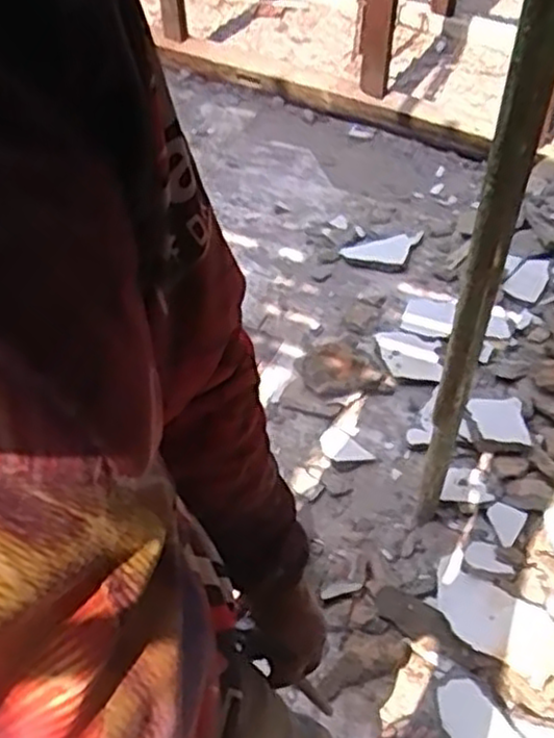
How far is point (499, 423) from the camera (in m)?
1.490
